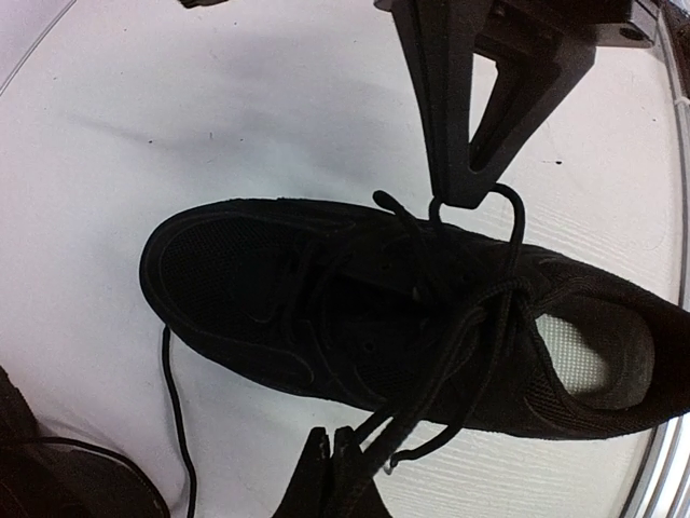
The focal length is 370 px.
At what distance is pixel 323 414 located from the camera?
0.628 ft

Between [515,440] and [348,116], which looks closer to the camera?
[515,440]

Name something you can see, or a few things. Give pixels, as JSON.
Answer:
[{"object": "lace", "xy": [515, 232]}]

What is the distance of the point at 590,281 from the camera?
115 mm

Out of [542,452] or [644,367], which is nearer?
[644,367]

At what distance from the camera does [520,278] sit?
10.2 cm

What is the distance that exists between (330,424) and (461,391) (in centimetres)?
10.3

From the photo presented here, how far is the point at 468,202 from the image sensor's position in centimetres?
12.9

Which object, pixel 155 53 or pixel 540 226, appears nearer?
pixel 540 226

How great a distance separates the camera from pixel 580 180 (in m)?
0.222

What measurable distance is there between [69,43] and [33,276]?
10.66 inches

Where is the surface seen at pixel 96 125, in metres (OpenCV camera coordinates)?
(-0.202, -0.107, 0.253)

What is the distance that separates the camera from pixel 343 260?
135mm

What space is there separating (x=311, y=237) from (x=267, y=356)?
0.166 feet

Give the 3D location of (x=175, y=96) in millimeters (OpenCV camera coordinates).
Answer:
(-127, -123, 254)

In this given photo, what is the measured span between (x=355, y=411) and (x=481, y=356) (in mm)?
106

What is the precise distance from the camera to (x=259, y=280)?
0.141 m

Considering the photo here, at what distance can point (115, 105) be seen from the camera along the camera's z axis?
257 mm
